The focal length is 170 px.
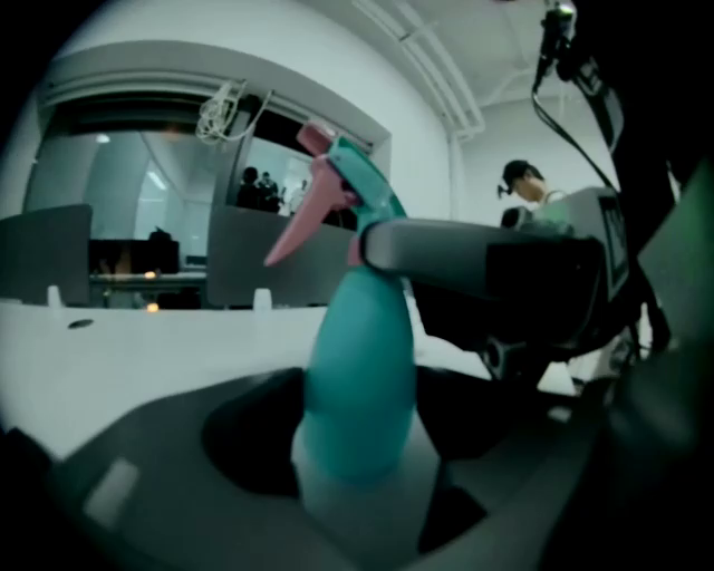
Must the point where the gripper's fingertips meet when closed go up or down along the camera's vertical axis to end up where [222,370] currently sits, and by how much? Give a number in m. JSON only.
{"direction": "down", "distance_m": 0.047}

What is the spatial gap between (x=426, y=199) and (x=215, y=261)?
53.49 inches

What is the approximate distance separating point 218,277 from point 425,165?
1532 mm

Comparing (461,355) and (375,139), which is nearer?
(461,355)

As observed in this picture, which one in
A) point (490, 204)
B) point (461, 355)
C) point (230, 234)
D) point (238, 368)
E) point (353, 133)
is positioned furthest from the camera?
point (490, 204)

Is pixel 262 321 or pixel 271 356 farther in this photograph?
pixel 262 321

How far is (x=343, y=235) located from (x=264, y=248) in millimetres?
233

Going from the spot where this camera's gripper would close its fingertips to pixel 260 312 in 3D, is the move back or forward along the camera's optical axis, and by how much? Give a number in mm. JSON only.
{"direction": "forward", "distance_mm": 271}

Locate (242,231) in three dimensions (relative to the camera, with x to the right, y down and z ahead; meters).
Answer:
(-0.274, -0.130, 0.338)

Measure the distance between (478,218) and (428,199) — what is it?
2.684ft

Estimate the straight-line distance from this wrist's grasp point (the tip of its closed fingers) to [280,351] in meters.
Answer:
0.18

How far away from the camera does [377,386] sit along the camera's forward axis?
0.07 meters

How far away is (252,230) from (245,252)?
56mm

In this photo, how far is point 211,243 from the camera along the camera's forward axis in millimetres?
300

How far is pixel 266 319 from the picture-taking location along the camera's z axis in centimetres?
34.4

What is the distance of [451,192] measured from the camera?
5.111ft

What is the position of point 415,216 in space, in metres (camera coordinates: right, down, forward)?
(0.385, -0.477, 1.067)

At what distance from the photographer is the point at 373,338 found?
94 mm

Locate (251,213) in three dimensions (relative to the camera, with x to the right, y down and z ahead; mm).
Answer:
(-258, -175, 343)

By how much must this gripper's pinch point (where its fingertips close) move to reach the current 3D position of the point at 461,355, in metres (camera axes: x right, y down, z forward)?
(0.176, 0.071, 0.154)

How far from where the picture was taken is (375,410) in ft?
0.25

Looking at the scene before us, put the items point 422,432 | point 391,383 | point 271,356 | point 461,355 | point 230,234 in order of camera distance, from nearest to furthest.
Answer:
point 391,383
point 422,432
point 271,356
point 461,355
point 230,234

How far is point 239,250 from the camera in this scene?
341 mm

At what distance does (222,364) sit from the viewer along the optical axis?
0.546 ft

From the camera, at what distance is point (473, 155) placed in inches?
58.33

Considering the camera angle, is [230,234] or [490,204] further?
[490,204]

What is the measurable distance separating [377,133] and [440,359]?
1.22 m
